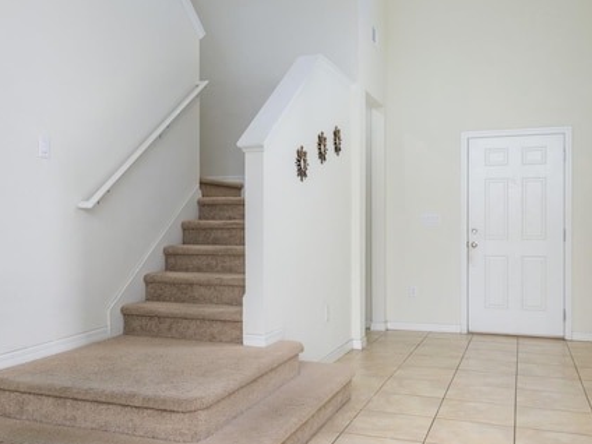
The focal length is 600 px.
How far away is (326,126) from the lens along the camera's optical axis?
4487 millimetres

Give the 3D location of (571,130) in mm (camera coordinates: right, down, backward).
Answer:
(2541, -843, -5637)

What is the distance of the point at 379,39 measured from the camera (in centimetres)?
583

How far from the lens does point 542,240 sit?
18.8ft

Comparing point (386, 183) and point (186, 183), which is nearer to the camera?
point (186, 183)

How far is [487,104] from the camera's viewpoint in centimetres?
587

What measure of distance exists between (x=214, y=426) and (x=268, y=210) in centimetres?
133

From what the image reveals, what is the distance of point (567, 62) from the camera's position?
5647 mm

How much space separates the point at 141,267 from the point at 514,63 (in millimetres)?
4009

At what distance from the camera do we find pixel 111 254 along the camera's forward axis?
373 cm

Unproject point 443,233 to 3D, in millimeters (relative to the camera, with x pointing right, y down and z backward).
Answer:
(1453, 118, -6004)

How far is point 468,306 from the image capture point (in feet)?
19.6

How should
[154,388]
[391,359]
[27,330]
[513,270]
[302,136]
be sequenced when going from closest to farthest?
[154,388] < [27,330] < [302,136] < [391,359] < [513,270]

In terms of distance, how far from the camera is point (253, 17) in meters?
5.55

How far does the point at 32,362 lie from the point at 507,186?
4.50 m

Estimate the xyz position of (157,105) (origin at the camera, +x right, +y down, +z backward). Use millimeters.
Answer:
(-971, -814, -4198)

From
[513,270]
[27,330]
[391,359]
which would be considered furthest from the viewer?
[513,270]

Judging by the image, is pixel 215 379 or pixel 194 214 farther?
pixel 194 214

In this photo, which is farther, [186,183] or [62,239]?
[186,183]

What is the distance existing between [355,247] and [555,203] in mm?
2031

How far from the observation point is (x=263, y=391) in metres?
3.04

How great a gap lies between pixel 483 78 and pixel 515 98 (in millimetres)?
357

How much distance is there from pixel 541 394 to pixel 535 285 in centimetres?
212
